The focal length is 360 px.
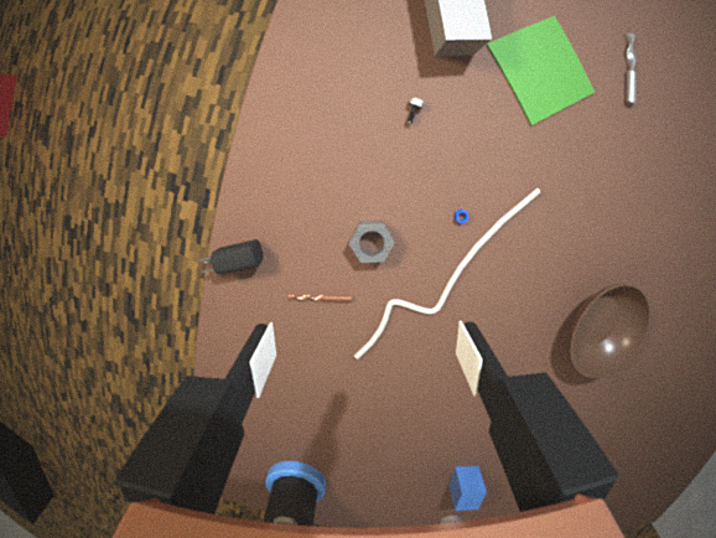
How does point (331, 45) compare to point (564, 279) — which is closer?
point (331, 45)

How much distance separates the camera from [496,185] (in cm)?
34.7

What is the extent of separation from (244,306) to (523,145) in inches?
13.82

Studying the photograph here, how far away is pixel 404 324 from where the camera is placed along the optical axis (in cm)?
39.6

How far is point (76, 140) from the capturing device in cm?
93.2

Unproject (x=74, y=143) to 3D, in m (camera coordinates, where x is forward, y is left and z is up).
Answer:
(0.934, 0.989, 0.433)

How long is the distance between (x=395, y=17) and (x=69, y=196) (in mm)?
1278

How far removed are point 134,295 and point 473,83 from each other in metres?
1.22

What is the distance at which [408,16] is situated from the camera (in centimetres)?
29.7

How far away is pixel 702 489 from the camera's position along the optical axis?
48.7 cm

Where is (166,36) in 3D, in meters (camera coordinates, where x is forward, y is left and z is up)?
(0.838, 0.590, 0.708)

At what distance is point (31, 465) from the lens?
4.659ft

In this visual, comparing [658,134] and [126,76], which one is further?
[126,76]

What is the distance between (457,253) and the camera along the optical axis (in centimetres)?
37.0

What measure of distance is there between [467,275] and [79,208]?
4.233 ft

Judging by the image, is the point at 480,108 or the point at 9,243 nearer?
the point at 480,108

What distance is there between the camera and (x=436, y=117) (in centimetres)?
32.9
